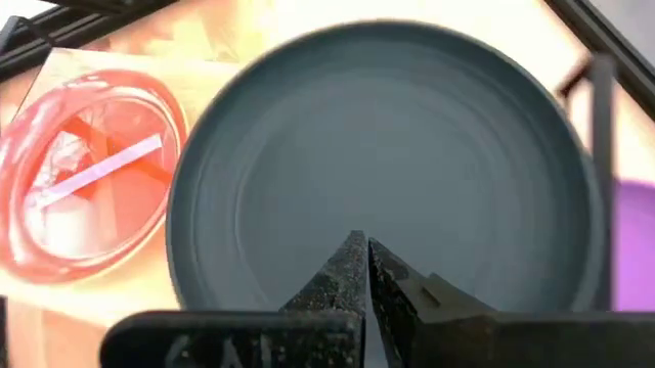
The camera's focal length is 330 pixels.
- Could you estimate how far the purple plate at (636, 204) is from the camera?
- roughly 28.9 cm
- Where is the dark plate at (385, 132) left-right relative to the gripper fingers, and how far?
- right 1.8 cm
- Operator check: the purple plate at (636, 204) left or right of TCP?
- right
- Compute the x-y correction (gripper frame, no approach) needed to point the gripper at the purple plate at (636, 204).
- right 26.1 cm / down 6.2 cm
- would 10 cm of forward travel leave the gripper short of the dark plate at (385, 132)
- no
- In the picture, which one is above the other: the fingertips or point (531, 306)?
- the fingertips
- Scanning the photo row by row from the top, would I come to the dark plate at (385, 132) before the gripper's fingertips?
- yes
